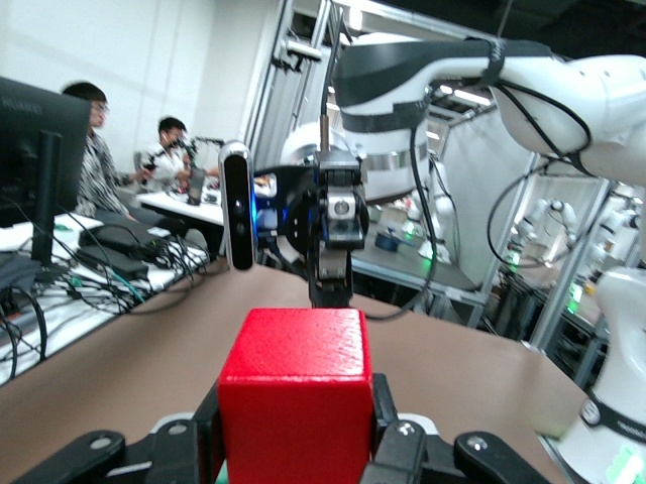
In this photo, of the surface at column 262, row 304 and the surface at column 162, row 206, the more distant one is the surface at column 162, row 206.
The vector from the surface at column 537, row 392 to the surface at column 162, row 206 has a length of 214.9 cm.
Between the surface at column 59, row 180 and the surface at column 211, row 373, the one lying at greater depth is the surface at column 59, row 180.
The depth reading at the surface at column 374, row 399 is 13.6 cm.
